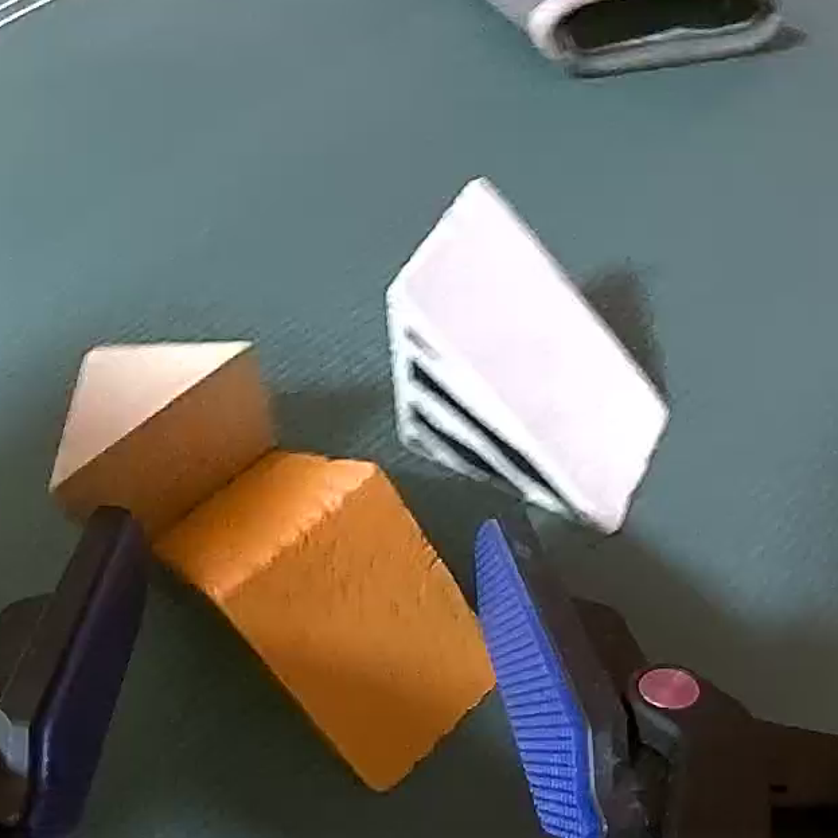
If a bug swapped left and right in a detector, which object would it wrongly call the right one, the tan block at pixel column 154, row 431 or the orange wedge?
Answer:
The tan block.
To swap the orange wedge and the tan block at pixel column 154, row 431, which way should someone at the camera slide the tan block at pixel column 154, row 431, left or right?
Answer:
Right.
